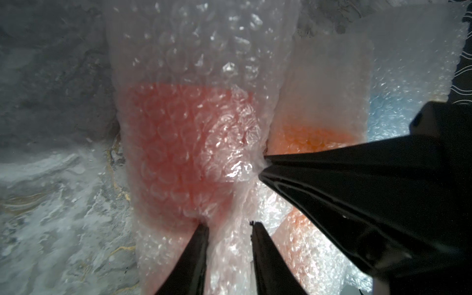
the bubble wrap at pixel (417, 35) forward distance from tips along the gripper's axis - 14.0cm
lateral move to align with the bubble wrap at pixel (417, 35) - right: 19.5cm
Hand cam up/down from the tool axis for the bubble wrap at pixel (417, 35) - up
